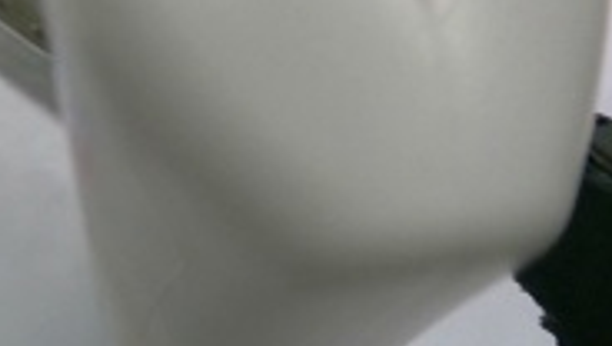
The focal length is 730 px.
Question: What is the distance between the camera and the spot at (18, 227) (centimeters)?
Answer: 24 cm

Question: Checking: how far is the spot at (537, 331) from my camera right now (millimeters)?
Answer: 253 mm

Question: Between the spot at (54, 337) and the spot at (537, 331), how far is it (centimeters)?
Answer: 15 cm

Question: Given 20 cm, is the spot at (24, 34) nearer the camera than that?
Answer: no

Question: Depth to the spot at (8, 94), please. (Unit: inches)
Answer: 10 in

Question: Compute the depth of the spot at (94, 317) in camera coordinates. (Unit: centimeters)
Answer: 23 cm

